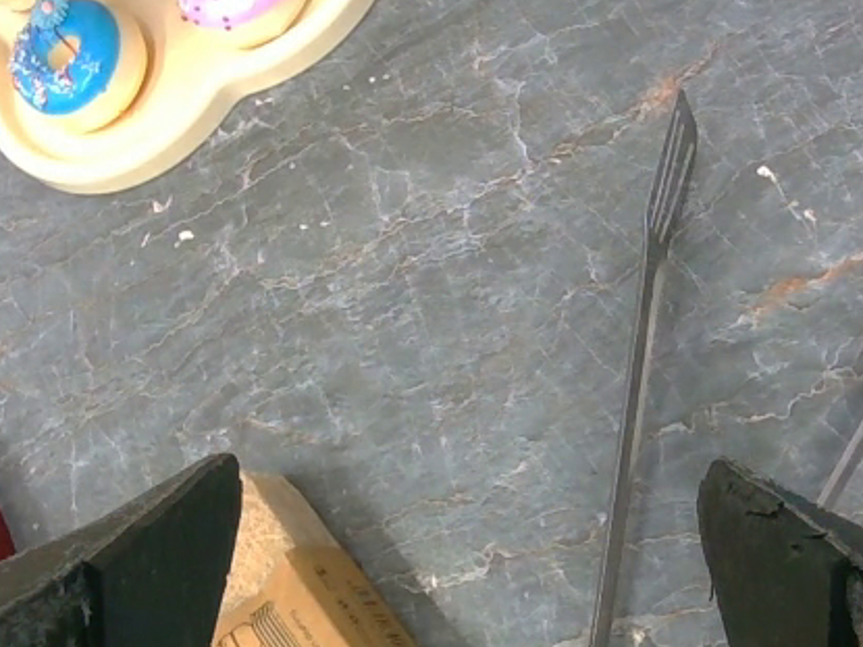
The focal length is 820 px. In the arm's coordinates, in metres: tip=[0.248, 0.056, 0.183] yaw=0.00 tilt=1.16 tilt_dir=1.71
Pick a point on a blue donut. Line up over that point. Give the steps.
Blue donut: pixel (80, 23)
Going straight down, the gripper lands at: (602, 532)
Offset right in the picture ≈ -0.238 m
Offset up in the picture ≈ 0.251 m
Picture right, in the arm's axes = (cos(yaw), sin(yaw)) = (cos(0.00), sin(0.00)) = (1.000, 0.000)
Picture up, in the arm's axes = (-sin(yaw), cos(yaw)) = (0.000, 1.000)
Move = offset right · picture right + offset up · picture up = -0.238 · (1.000, 0.000) + 0.251 · (0.000, 1.000) = (-0.238, 0.251) m
Target = tip + move = (0.248, 0.056) + (-0.238, 0.251) = (0.010, 0.307) m
Length of the move = √((-0.238)² + 0.251²) = 0.346 m
Already lined up (within 0.02 m)? 0.346 ≥ 0.02, so no
